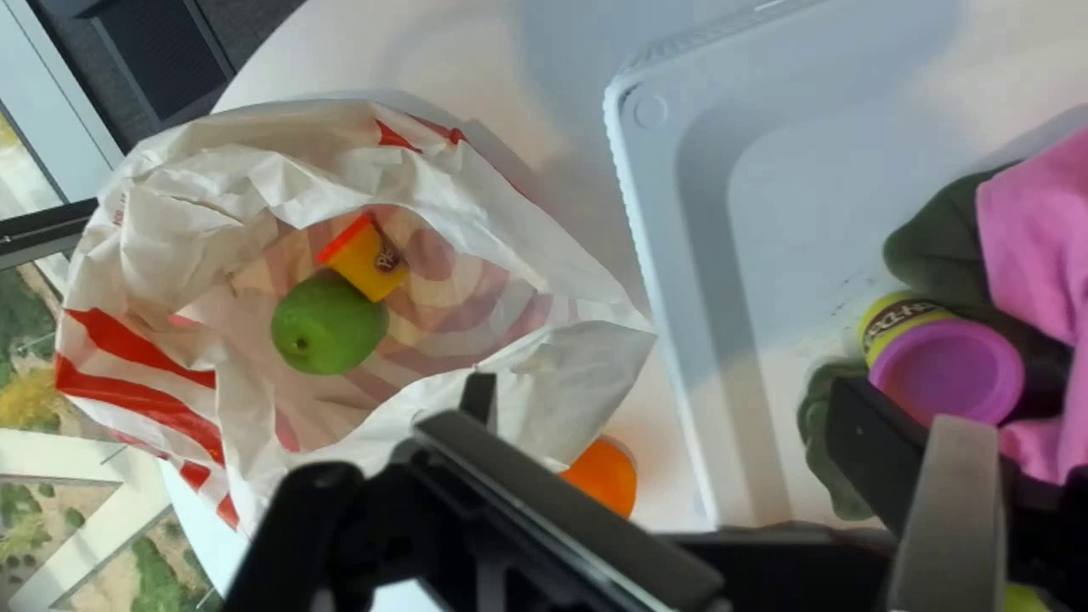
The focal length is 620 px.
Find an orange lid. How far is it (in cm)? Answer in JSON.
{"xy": [346, 240], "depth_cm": 46.7}
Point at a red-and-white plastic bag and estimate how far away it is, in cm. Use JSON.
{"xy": [161, 246], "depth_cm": 39.3}
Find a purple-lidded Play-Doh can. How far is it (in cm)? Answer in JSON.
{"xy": [947, 374], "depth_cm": 24.0}
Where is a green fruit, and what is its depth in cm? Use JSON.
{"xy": [330, 327], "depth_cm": 47.3}
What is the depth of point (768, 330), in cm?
29.8
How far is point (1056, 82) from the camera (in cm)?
23.2
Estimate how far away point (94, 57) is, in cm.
133.3
